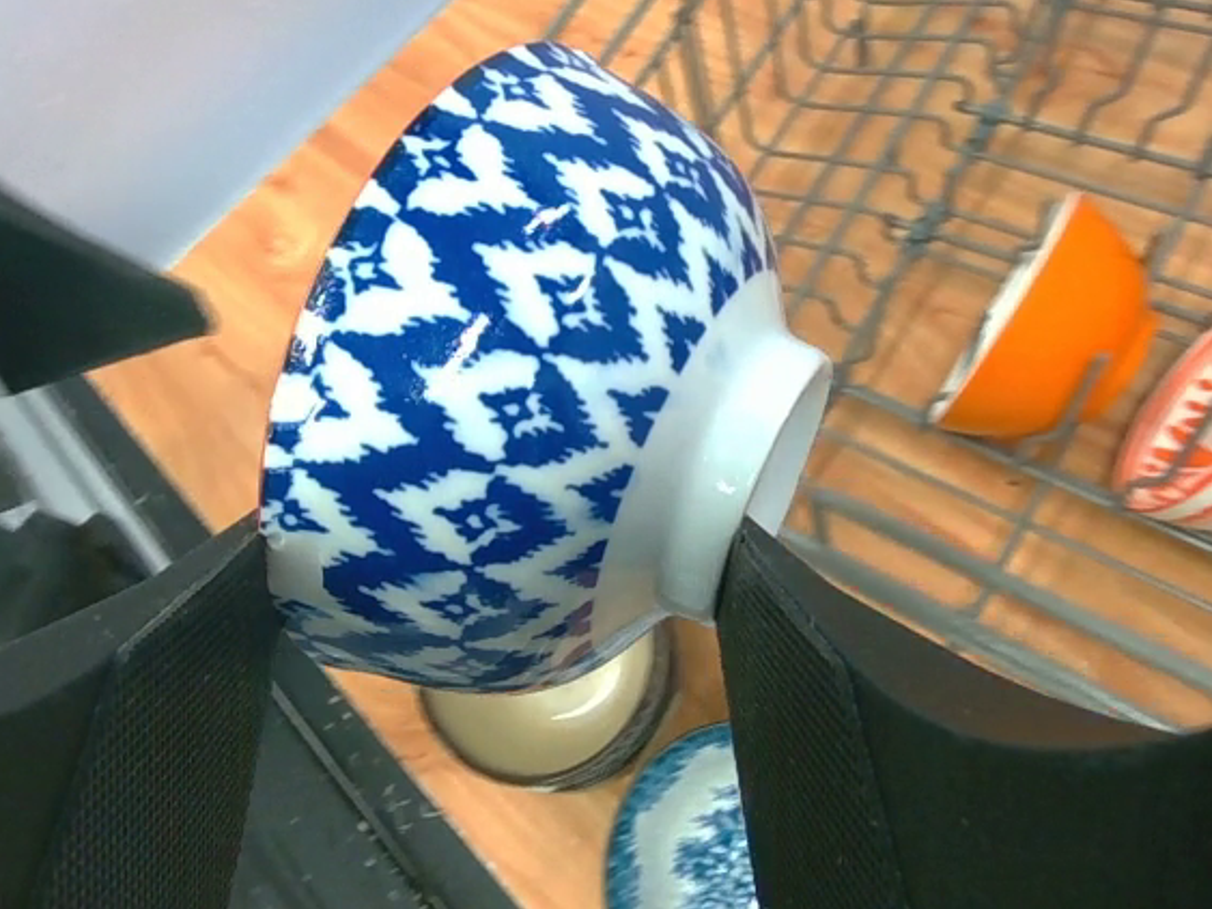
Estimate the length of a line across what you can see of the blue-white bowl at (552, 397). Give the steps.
Real span ≈ 9.3 cm
Edge pixels: (425, 685), (673, 112)
Apparent span = √((673 − 425)² + (685 − 112)²) = 624 px
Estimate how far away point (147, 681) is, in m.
0.090
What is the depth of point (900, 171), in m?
0.533
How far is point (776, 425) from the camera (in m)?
0.131
